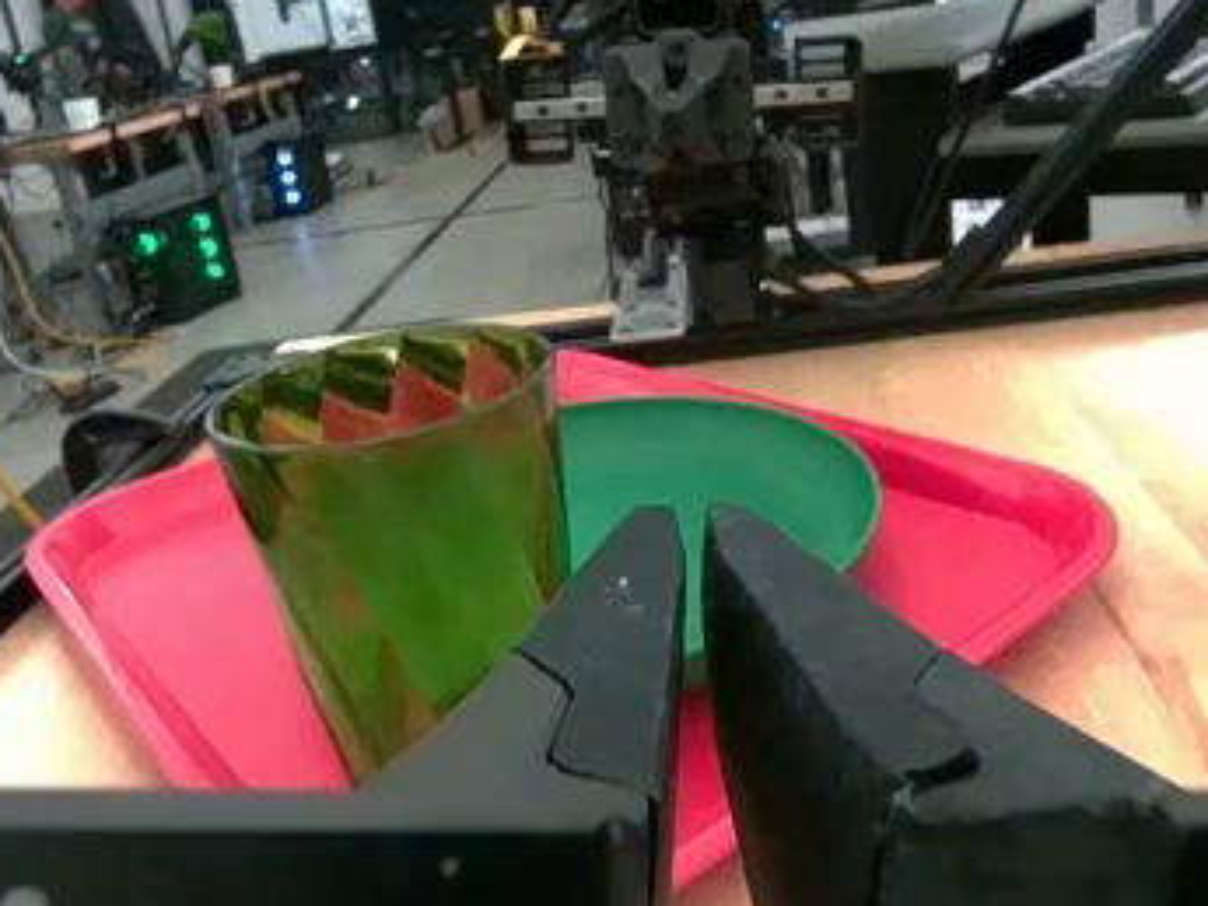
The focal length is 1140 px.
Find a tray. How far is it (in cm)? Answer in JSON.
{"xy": [145, 561], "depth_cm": 59.2}
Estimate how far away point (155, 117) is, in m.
5.051
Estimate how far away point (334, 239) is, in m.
5.560
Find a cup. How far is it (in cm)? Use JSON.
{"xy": [386, 449], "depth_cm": 25.2}
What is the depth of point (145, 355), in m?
4.263
